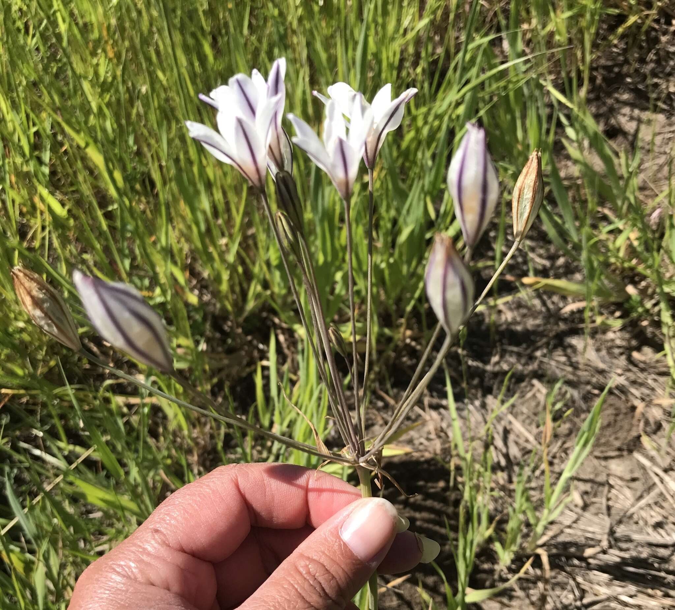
> Taking pixel (108,314) as the reference, how far behind it is the inflorescence umbel at (287,224) in depth?
2 cm.
> Taking pixel (454,310) as the reference, how far behind it is pixel (252,93) in depth?
2 cm.
> what is distance of pixel (473,225) to the camera
14 cm.
> How much is the distance from pixel (473,225) to the inflorescence umbel at (287,224)?
4 cm.
> Kindly provide the distance between pixel (454,310) and pixel (252,93).
6 cm.
